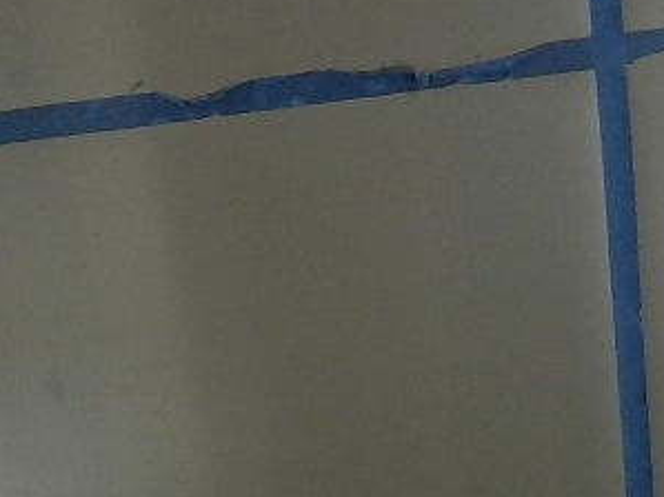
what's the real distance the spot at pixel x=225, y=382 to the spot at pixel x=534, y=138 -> 12.9 cm
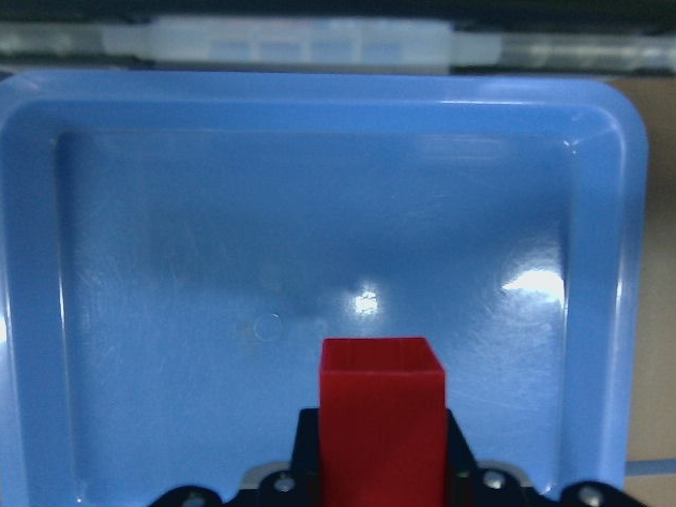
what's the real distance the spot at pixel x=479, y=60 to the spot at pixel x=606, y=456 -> 25.2 cm
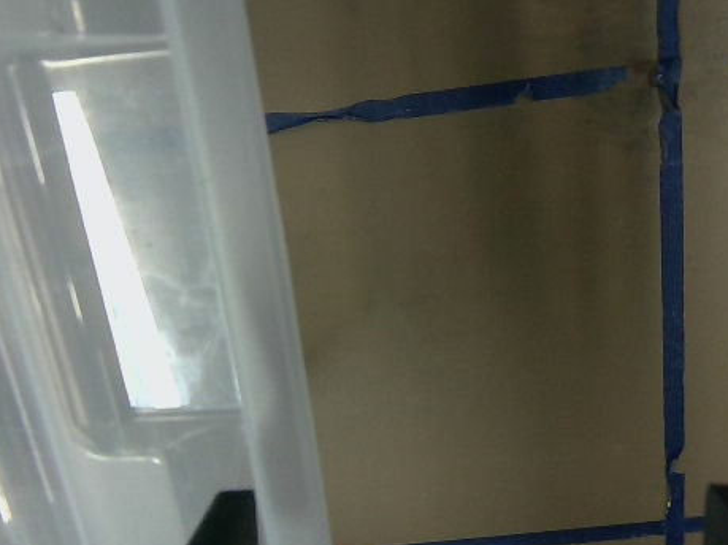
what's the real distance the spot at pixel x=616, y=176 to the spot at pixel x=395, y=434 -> 16.9 cm
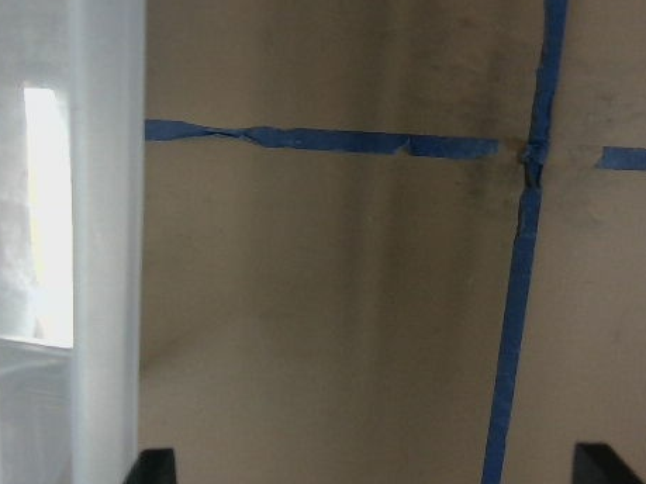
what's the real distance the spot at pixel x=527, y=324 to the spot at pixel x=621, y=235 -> 6.1 cm
